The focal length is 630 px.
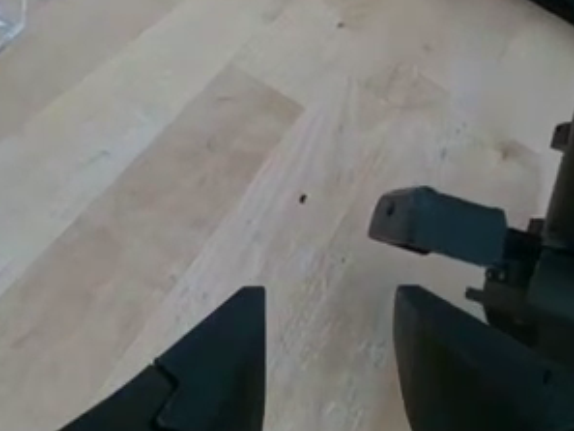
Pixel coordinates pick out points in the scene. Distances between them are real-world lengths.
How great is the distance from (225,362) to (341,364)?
17.8cm

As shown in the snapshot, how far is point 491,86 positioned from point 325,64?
123mm

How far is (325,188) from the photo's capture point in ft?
0.995

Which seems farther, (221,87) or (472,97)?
(472,97)

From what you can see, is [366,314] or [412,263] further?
[412,263]

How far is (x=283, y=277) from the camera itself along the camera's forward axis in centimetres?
26.2

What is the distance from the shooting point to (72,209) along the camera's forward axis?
0.246m

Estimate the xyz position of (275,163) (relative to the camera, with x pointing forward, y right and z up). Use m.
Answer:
(0.302, -0.006, 0.025)

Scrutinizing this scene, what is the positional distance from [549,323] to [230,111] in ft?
0.581

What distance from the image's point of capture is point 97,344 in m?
0.217

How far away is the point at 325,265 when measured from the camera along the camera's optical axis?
0.274 metres

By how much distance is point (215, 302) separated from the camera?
244 millimetres

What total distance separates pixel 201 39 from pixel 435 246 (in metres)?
0.198

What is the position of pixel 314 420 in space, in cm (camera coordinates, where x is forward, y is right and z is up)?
(22.9, 1.0, -7.4)

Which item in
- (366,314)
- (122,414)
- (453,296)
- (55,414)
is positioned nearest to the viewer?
(122,414)

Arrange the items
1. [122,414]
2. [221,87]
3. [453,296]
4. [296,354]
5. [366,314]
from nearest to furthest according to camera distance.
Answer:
[122,414] → [296,354] → [366,314] → [453,296] → [221,87]

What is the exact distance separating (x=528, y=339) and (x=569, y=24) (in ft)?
1.272

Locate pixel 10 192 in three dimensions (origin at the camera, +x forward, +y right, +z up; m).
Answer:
(0.241, -0.108, 0.009)

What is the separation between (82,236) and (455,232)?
5.45 inches

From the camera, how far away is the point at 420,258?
29.8cm

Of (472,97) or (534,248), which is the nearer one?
(534,248)

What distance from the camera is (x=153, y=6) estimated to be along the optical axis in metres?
0.342

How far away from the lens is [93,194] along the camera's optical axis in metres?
0.254
